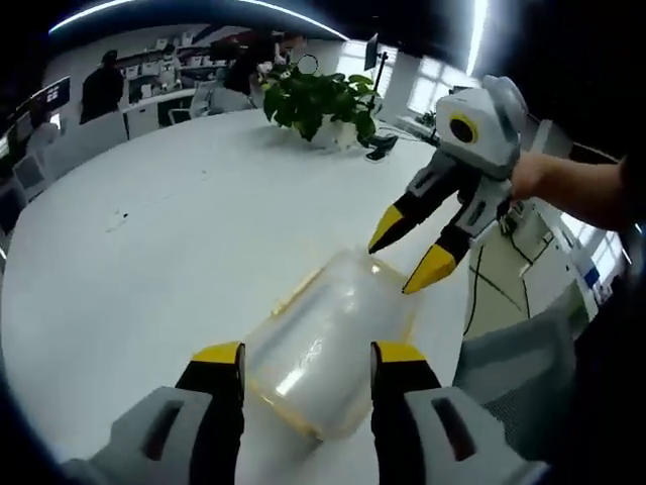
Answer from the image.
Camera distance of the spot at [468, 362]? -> 22.5 cm
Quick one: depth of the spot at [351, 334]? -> 23.5 cm
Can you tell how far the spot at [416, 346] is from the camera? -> 23.6 cm
